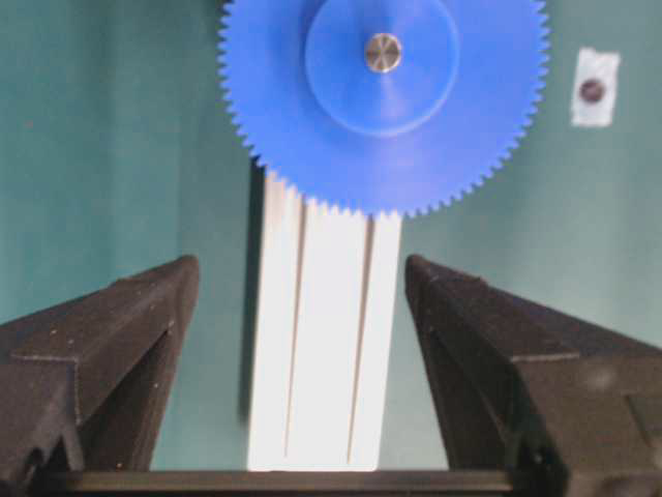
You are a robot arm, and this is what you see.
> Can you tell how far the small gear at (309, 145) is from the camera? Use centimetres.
25.4 centimetres
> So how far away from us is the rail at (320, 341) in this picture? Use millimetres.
334 millimetres
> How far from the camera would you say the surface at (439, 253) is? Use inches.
13.3 inches
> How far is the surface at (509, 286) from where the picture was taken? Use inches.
13.3 inches
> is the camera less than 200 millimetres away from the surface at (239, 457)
No
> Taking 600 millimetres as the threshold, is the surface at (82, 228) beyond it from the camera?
No
